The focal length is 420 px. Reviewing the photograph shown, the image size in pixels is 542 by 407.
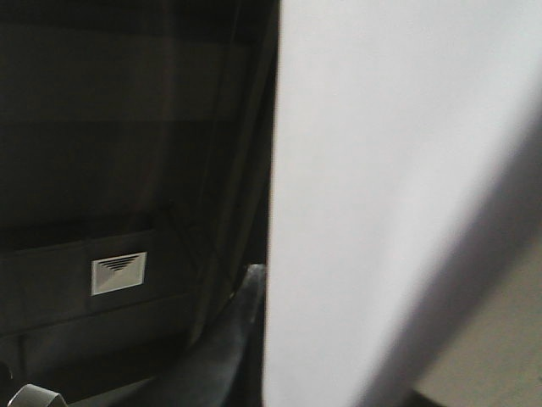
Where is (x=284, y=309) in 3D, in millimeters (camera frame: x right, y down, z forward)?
(3, 24, 83)

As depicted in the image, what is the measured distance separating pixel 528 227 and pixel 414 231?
0.182m

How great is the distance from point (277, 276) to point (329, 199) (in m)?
0.021

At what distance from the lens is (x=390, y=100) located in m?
0.062

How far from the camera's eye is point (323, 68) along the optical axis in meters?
0.070

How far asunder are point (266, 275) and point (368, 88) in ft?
0.173

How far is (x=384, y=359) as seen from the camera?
0.247 ft

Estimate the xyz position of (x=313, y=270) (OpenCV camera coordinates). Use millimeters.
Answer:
(8, 15, 78)

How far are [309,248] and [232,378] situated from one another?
0.086 feet

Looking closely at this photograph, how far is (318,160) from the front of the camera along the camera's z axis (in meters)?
0.073

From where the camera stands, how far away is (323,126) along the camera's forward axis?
72mm

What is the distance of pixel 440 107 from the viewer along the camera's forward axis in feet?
0.192

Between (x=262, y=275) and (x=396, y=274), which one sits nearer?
(x=396, y=274)

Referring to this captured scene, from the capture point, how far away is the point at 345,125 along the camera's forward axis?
0.224 feet

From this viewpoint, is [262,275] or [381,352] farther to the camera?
[262,275]

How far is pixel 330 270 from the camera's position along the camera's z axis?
75mm

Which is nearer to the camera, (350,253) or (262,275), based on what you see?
(350,253)

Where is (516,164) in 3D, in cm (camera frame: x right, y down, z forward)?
(4.1, -0.4, 7.0)

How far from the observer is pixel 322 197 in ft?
0.240
